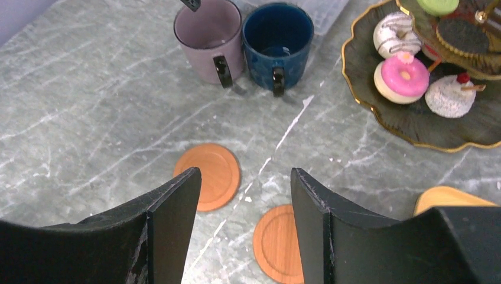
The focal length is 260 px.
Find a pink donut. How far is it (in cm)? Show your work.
Location: (409, 87)
Edges: (381, 73), (428, 79)
Span in the image = √((428 − 381)² + (79 − 73)²) = 47 px
Physical span ≈ 6.0 cm
Depth = focal length × physical span ÷ span in the image = 260 × 6.0 ÷ 47 = 33.2 cm
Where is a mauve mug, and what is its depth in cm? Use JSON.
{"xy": [207, 28], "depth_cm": 37.9}
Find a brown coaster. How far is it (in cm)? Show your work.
Location: (209, 157)
Edges: (191, 148), (229, 201)
Span in the image = √((229 − 191)² + (201 − 148)²) = 65 px
Physical span ≈ 9.0 cm
Depth = focal length × physical span ÷ span in the image = 260 × 9.0 ÷ 65 = 36.0 cm
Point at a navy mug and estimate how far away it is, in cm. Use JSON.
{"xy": [277, 28], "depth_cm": 36.0}
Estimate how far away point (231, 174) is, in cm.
33.8
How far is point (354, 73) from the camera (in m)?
0.36
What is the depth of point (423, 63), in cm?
36.9
